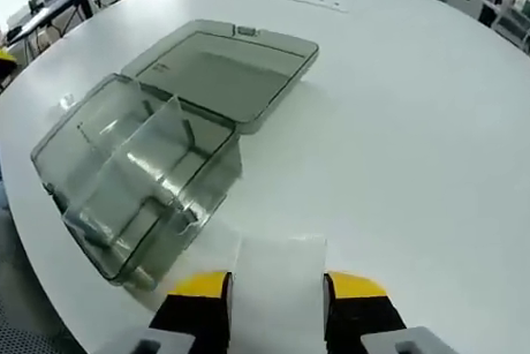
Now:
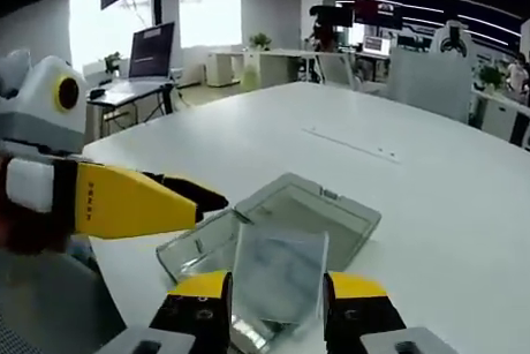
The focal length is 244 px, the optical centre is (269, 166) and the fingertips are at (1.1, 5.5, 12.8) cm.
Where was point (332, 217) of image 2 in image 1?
[253, 63]
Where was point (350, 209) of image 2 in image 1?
[274, 43]
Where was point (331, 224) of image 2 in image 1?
[253, 71]
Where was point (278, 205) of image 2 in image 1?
[182, 61]
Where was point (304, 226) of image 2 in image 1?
[216, 79]
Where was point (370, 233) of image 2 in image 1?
[304, 70]
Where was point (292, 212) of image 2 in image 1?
[200, 67]
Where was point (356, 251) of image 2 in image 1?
[287, 91]
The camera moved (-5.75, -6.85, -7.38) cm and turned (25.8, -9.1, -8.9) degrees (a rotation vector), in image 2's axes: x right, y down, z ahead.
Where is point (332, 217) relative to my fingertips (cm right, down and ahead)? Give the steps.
In image 1: (253, 63)
Lens distortion: too large to triangulate
Depth by eye ≈ 31.0 cm
Right of the camera ≈ 8.3 cm
Down from the camera ≈ 6.7 cm
From the fingertips = (right, down, depth) - fingertips = (8.3, 6.7, 31.0) - (1.1, 5.5, 12.8) = (7.2, 1.2, 18.2) cm
Would closing now pinch that exact spot? no
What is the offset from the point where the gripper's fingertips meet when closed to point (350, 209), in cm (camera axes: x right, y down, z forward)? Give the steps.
In image 1: (274, 43)
Lens distortion: too large to triangulate
Depth by eye ≈ 31.6 cm
Right of the camera ≈ 11.0 cm
Down from the camera ≈ 5.8 cm
From the fingertips = (right, down, depth) - fingertips = (11.0, 5.8, 31.6) - (1.1, 5.5, 12.8) = (9.9, 0.3, 18.8) cm
Would closing now pinch that exact spot? no
